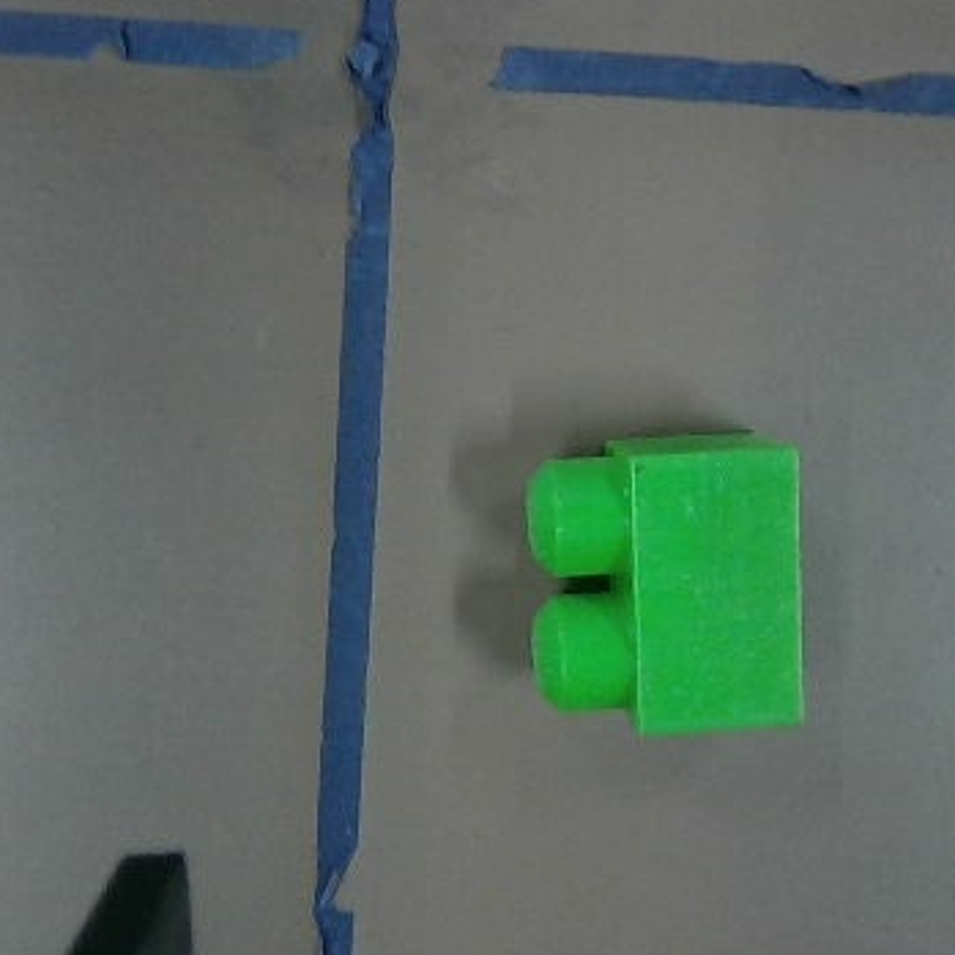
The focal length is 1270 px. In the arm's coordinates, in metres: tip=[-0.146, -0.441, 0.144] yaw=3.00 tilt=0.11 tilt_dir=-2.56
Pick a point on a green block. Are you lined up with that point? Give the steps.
Green block: at (679, 521)
Spot straight below the gripper: (478, 631)
Error right in the image ≈ 0.042 m
Error up in the image ≈ 0.029 m
Image right, in the arm's axes = (cos(yaw), sin(yaw)) = (cos(3.00), sin(3.00)) = (-0.990, 0.141)
Image up, in the arm's axes = (-sin(yaw), cos(yaw)) = (-0.141, -0.990)
Move = error right × image right + error up × image up = 0.042 × (-0.990, 0.141) + 0.029 × (-0.141, -0.990) = (-0.046, -0.023) m
Target = tip + move = (-0.146, -0.441) + (-0.046, -0.023) = (-0.192, -0.464) m
Length of the move = √((-0.046)² + (-0.023)²) = 0.051 m
Lined up (within 0.02 m)? 0.051 ≥ 0.02, so no
